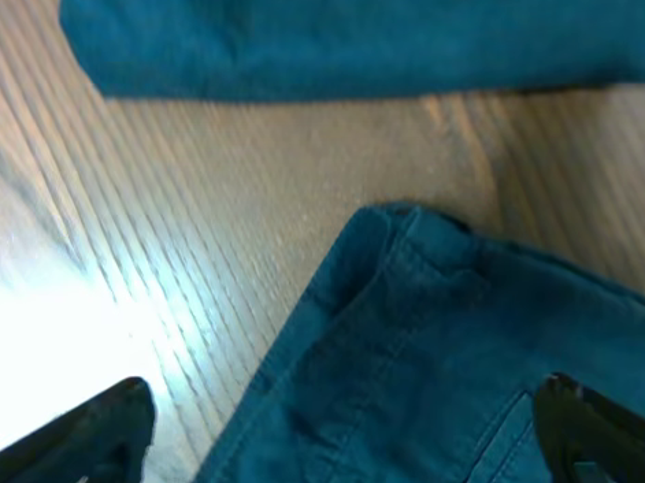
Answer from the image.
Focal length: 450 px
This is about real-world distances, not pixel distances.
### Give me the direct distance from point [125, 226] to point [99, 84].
About 63 mm

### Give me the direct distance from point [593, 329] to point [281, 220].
About 165 mm

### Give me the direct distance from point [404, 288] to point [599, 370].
About 105 mm

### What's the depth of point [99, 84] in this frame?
About 194 mm

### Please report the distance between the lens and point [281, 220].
About 216 mm

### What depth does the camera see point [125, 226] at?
About 211 mm

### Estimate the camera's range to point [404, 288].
About 215 mm

